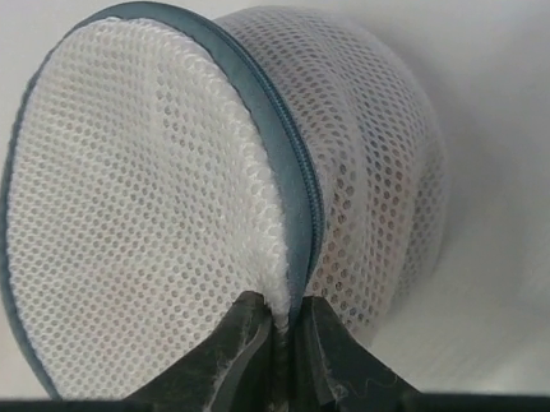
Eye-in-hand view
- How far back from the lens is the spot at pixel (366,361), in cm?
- It's about 9.2 centimeters away.
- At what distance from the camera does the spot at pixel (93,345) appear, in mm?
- 197 millimeters from the camera.
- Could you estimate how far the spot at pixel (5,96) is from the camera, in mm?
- 442 millimeters, roughly.
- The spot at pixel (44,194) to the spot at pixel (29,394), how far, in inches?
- Around 9.5 inches, point to point.
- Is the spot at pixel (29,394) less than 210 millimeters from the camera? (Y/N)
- N
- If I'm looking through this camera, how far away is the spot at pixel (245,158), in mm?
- It's 136 millimeters away.
